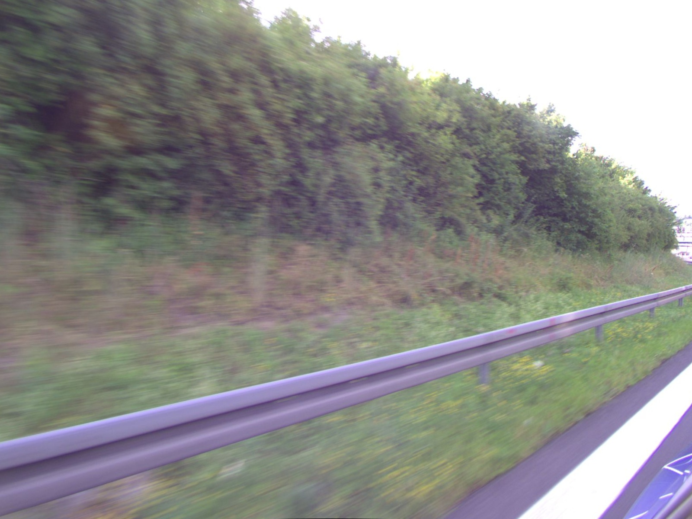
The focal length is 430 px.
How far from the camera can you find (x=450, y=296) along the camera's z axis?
9.56m

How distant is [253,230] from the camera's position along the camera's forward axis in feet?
24.4

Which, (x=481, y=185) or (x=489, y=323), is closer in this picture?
(x=489, y=323)

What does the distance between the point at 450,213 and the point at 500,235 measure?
3.25 metres

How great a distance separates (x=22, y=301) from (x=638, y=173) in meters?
50.5

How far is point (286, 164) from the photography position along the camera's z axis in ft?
27.9

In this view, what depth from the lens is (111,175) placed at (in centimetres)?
673

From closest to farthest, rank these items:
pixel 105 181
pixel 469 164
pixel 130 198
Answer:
1. pixel 130 198
2. pixel 105 181
3. pixel 469 164

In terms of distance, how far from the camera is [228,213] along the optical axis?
8097 millimetres

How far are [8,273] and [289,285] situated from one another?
12.0 ft

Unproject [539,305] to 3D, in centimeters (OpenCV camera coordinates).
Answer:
(474, 109, 1068)

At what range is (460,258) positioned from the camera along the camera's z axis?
39.2ft

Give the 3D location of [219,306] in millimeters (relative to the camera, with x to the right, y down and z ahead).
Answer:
(-1731, 622, 5847)

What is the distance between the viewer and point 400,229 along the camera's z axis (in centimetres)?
1141

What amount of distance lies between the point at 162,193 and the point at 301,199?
2.77m

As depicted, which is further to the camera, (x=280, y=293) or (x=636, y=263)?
(x=636, y=263)

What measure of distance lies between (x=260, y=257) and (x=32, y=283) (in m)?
2.82

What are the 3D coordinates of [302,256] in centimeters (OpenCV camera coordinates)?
(-83, -6, 802)

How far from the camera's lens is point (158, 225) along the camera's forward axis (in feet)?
22.3

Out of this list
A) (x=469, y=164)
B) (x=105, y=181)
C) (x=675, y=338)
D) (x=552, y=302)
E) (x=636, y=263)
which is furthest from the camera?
(x=636, y=263)

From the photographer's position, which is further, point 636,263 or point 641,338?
point 636,263

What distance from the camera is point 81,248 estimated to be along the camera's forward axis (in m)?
5.47

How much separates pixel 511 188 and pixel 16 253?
14552mm
